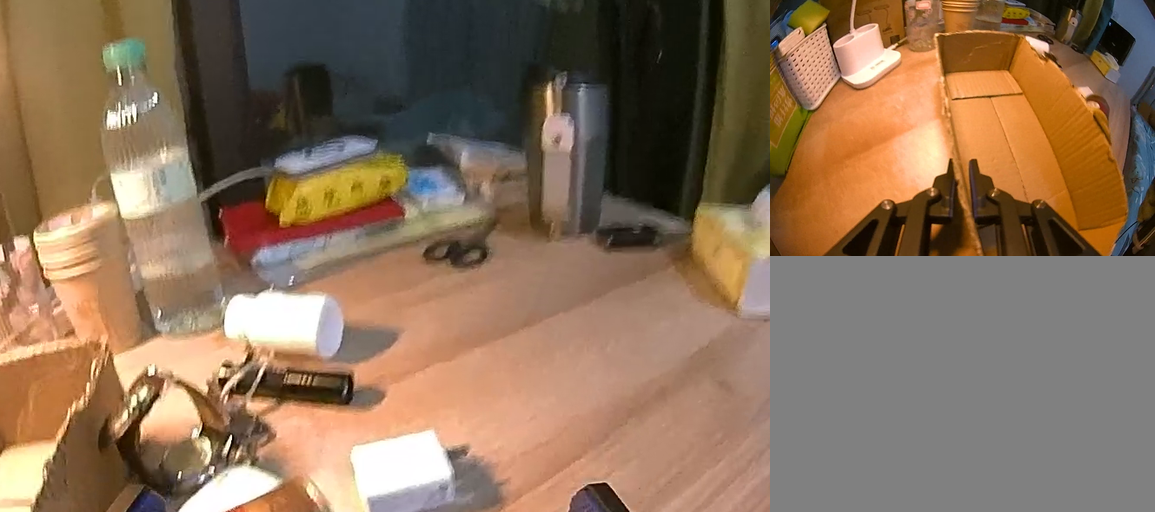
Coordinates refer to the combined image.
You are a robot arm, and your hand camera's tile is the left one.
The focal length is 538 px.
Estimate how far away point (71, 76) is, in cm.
43.3
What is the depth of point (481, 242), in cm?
50.5
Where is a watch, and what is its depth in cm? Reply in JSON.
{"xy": [165, 438], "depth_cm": 30.8}
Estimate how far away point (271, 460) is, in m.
0.284
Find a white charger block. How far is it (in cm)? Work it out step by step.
Position in the image: (402, 477)
Edges: (357, 487), (453, 467)
Apparent size = sqrt((453 - 357)^2 + (487 - 467)^2) = 98 px
Real size: about 4.5 cm
Distance from the camera = focal length * real size / apparent size = 538 * 4.5 / 98 = 24.7 cm
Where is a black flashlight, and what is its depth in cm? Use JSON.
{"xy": [305, 388], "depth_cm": 31.8}
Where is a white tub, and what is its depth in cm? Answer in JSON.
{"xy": [284, 323], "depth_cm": 34.8}
